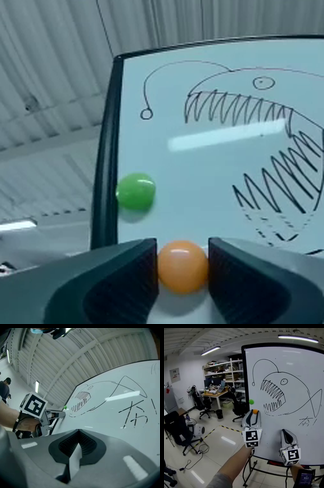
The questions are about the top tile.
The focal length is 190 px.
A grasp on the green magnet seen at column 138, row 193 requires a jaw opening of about 2.8 centimeters.
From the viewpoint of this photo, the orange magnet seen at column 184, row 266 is 9.8 centimeters away.
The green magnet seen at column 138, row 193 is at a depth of 13.4 centimeters.
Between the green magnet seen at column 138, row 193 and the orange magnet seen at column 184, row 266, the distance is 5.8 centimeters.
